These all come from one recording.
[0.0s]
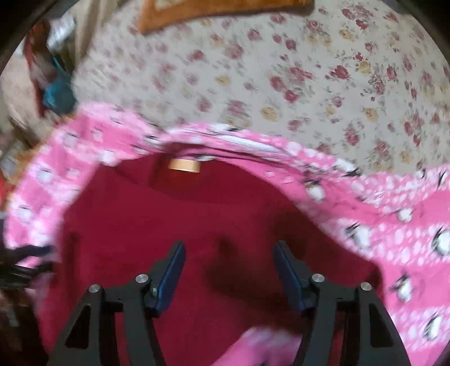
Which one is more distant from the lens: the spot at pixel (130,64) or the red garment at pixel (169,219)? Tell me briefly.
Probably the spot at pixel (130,64).

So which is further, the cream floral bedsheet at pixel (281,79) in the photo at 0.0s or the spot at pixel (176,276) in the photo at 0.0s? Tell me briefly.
Probably the cream floral bedsheet at pixel (281,79) in the photo at 0.0s.

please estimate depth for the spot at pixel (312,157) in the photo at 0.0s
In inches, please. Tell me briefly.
8.3 inches or so.

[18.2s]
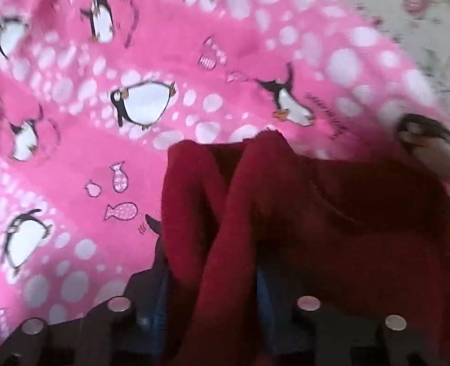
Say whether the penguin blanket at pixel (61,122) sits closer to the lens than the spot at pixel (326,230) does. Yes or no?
No

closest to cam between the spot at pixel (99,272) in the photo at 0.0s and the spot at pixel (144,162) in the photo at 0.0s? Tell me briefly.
The spot at pixel (99,272) in the photo at 0.0s is in front.

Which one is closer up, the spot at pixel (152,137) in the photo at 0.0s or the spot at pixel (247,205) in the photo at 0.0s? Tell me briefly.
The spot at pixel (247,205) in the photo at 0.0s, it seems.

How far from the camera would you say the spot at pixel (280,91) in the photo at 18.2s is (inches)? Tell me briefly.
I'd say 7.6 inches.

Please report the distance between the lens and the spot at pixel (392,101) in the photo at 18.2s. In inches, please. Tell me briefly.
It's roughly 4.6 inches from the lens.

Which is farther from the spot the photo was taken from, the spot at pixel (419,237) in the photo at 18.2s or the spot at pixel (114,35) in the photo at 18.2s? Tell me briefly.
Looks like the spot at pixel (114,35) in the photo at 18.2s.

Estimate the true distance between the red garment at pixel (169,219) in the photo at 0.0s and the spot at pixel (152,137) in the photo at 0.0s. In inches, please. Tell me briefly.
~7.1 inches

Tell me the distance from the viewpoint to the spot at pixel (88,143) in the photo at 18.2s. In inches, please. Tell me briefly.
8.2 inches from the camera.

